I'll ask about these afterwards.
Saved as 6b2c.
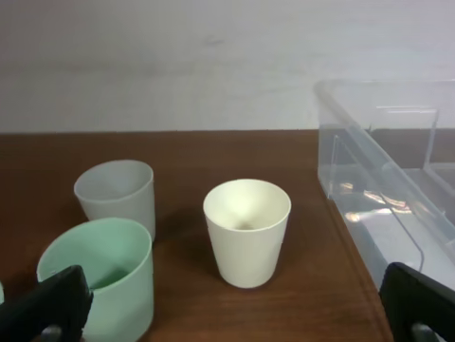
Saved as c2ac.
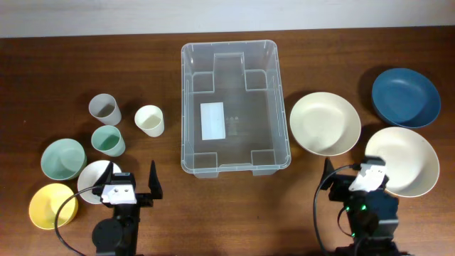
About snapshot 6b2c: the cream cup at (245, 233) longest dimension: 10.0 cm.
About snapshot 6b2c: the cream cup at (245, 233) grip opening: 6.8 cm.
